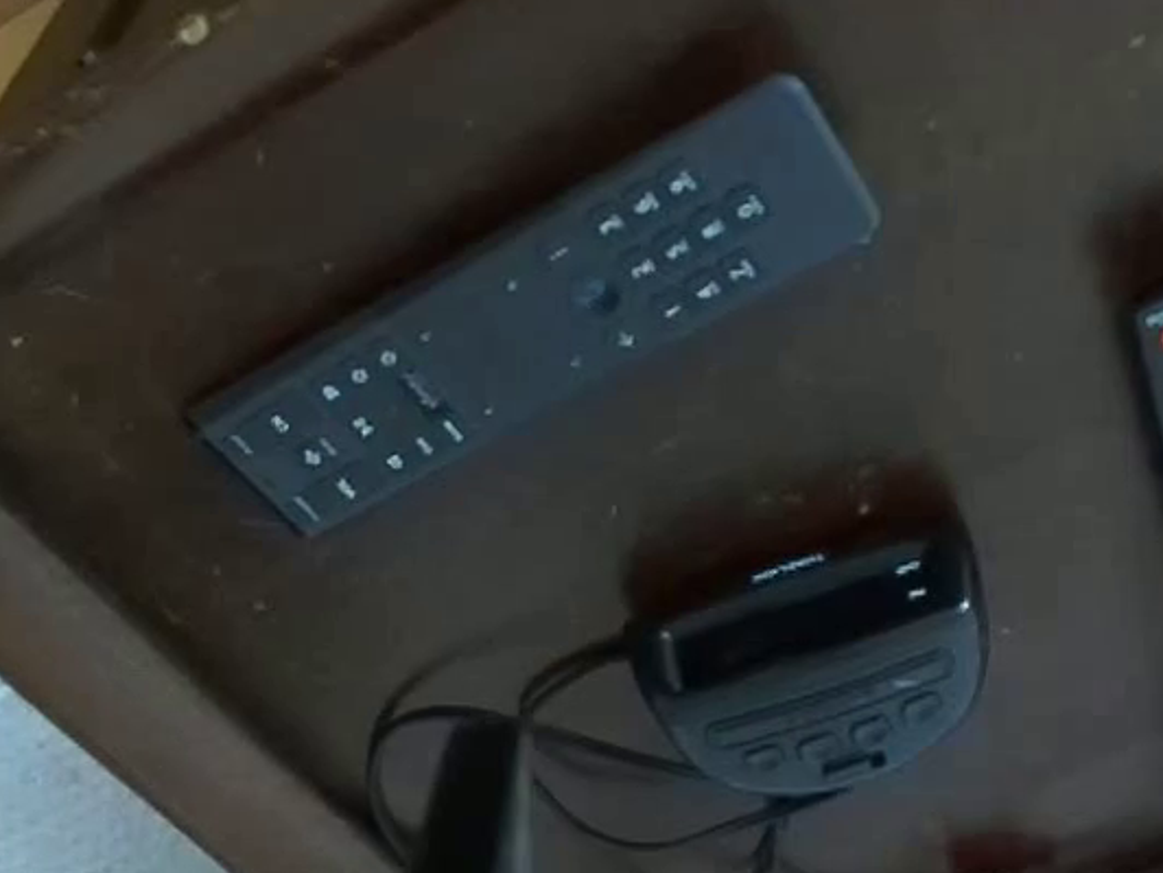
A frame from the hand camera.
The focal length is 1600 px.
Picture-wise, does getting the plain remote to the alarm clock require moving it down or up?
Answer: Down.
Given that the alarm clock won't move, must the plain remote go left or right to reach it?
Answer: Right.
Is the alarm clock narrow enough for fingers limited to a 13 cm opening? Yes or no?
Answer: Yes.
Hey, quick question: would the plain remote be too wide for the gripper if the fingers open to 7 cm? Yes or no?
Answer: No.
